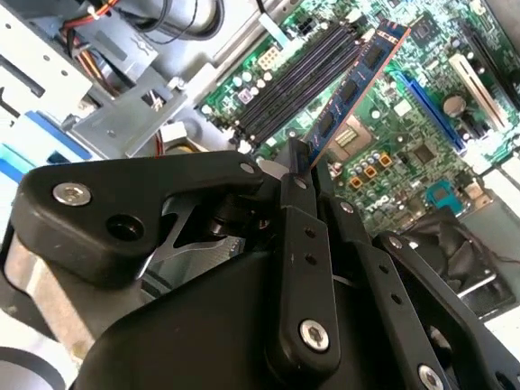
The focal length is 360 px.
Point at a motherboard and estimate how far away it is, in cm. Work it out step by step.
Pixel: (449, 109)
Endpoints: (299, 6), (481, 183)
Size in the image = √((481 - 299)² + (183 - 6)²) = 254 px
Real size ≈ 24.3 cm
Depth = focal length × real size / size in the image = 360 × 24.3 / 254 = 34.4 cm
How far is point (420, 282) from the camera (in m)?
0.10
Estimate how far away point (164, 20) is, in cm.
30.4
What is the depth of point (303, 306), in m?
0.07
